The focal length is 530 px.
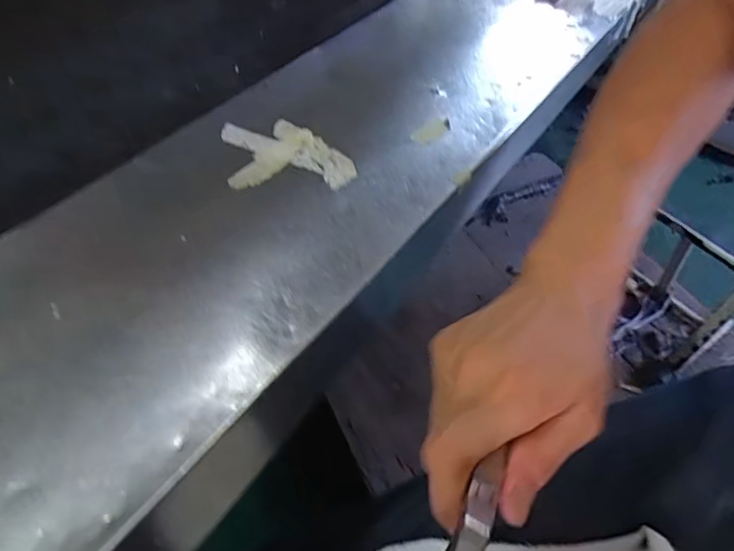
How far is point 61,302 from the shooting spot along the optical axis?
323 mm

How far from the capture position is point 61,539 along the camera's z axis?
238 millimetres

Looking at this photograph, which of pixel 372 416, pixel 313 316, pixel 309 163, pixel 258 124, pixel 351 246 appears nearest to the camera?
pixel 313 316

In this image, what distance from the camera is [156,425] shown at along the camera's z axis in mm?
268

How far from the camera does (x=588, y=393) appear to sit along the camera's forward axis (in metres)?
0.260

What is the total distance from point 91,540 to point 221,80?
0.470m

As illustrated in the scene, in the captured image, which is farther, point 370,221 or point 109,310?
point 370,221

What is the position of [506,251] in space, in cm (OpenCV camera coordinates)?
(29.9, -5.1, 112.8)

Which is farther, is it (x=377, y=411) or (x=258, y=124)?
(x=377, y=411)

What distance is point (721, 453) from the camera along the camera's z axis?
1.079 feet

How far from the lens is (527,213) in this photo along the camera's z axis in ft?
3.823

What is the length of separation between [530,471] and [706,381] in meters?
0.225

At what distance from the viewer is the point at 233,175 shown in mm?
393

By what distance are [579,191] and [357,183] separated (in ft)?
0.513

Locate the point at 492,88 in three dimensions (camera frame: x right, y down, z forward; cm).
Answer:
(11.3, -17.0, 47.9)

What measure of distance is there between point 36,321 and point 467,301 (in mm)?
858

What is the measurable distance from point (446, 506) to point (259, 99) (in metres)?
0.377

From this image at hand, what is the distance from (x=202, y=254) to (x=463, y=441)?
0.206m

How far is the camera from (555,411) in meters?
0.252

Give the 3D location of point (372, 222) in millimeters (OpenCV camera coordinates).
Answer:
(4, -37, 367)

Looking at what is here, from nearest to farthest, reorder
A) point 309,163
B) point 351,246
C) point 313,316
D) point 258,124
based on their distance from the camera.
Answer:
point 313,316 < point 351,246 < point 309,163 < point 258,124

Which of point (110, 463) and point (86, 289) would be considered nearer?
point (110, 463)

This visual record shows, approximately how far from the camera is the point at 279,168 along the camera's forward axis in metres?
0.398
